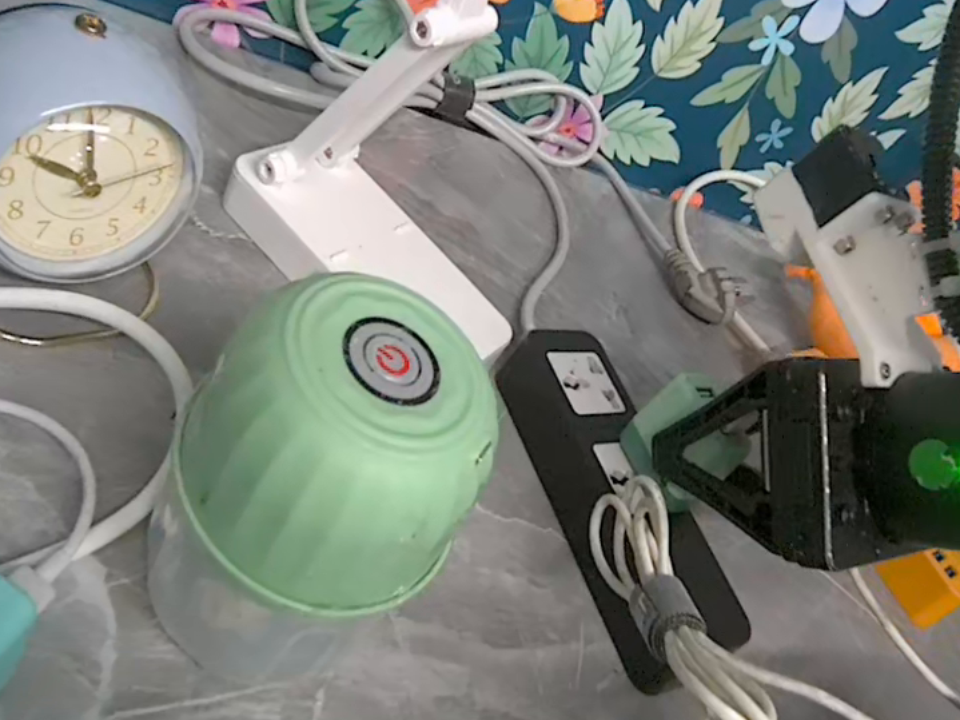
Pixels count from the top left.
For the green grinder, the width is 3 inches.
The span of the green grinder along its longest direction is 5 inches.
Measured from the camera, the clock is 11 inches away.
